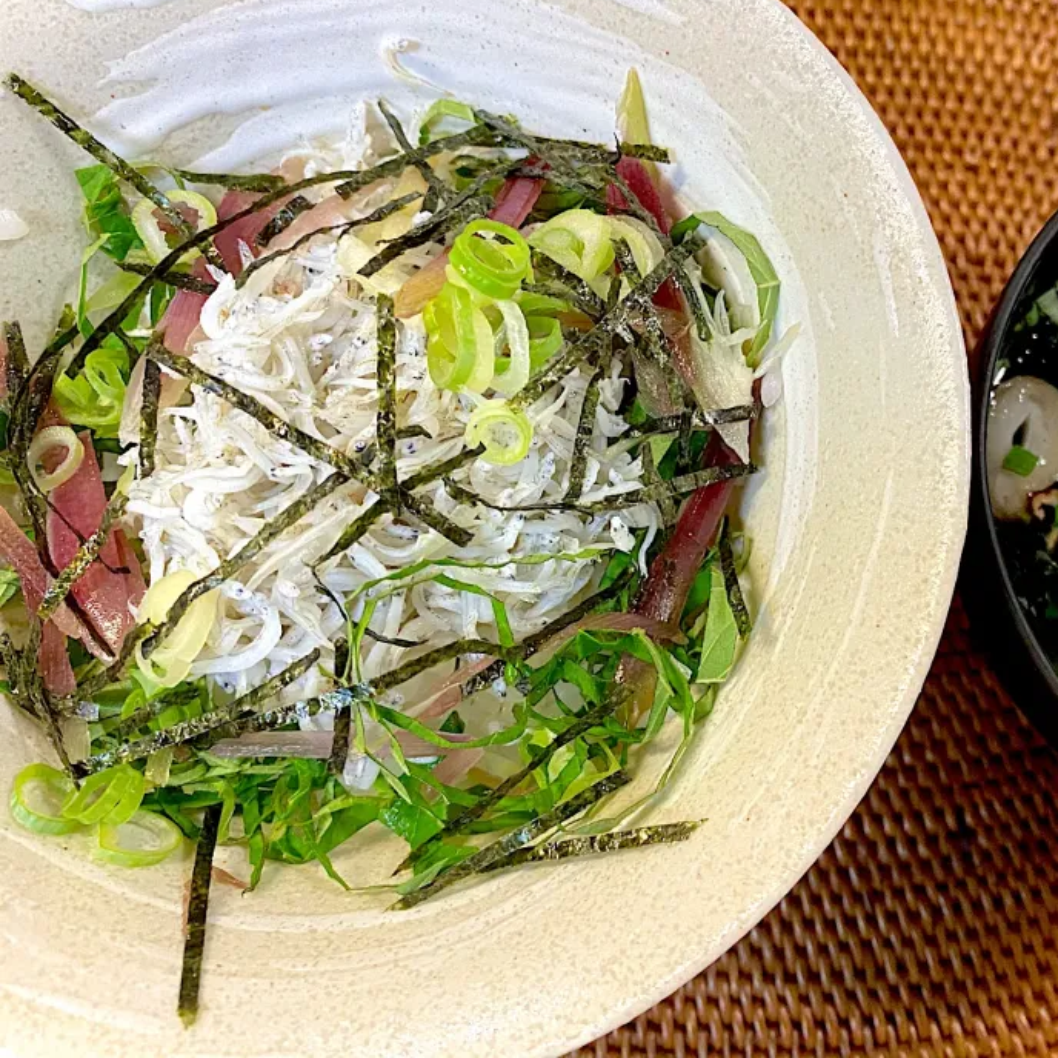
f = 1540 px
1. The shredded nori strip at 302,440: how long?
5.0cm
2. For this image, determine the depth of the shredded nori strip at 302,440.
20.7cm
